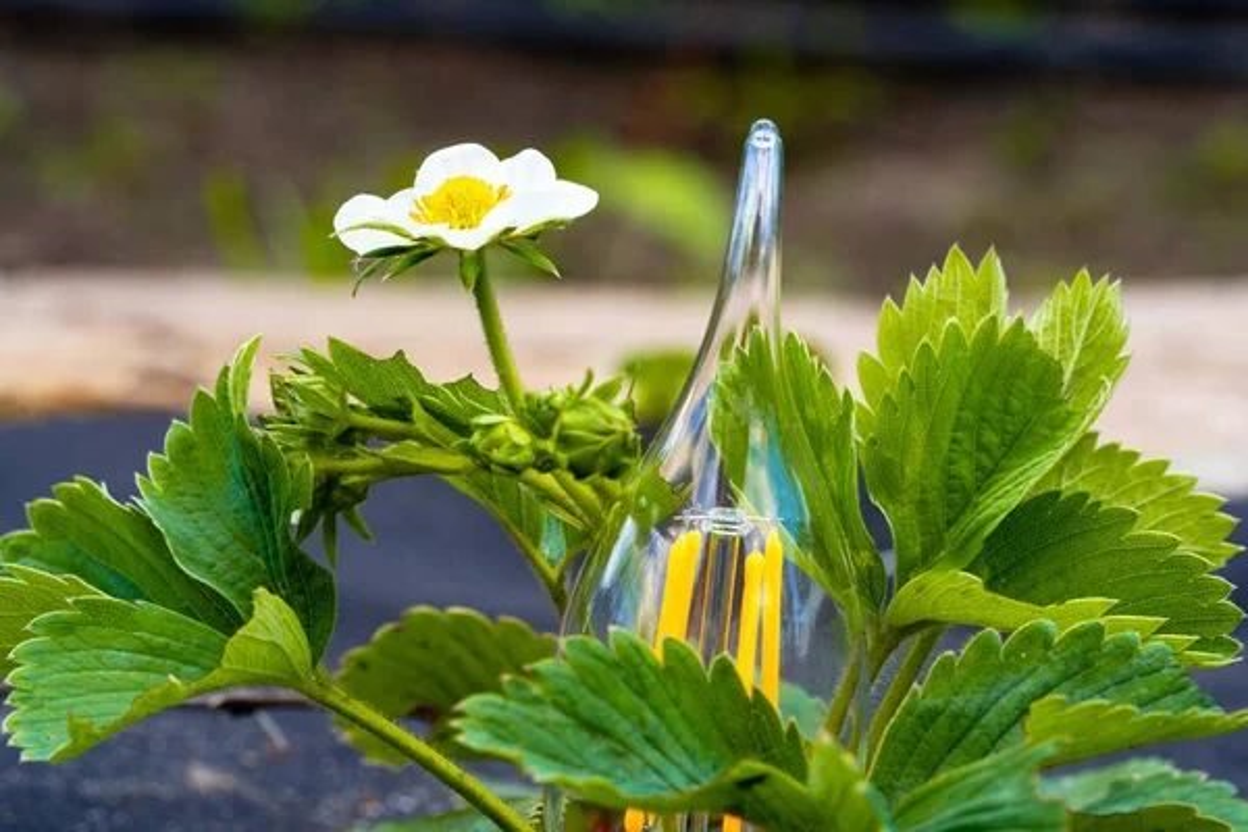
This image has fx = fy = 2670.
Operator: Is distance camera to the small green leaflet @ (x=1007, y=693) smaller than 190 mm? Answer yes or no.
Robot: no
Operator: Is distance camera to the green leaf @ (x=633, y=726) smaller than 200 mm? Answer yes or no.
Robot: no
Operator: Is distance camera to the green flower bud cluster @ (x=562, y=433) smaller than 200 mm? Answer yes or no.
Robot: no
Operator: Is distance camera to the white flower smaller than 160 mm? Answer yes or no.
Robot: no
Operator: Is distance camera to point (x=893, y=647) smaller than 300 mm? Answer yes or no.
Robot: no
